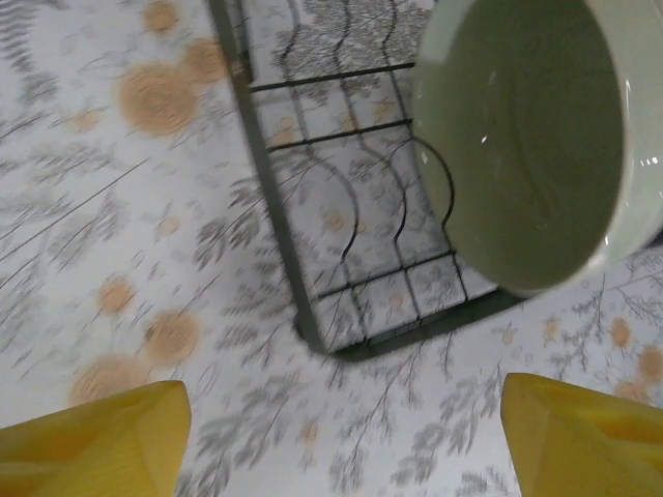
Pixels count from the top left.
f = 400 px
* **camera-to-pale green bowl at column 528, row 135 distance:** 21.3 centimetres
* **pixel column 87, row 149 distance from viewpoint:** 22.9 centimetres
* **foreground pick, pixel column 408, row 159 vs pixel column 479, row 269:** pixel column 479, row 269
* **estimated depth of pixel column 557, row 440:** 6.8 centimetres
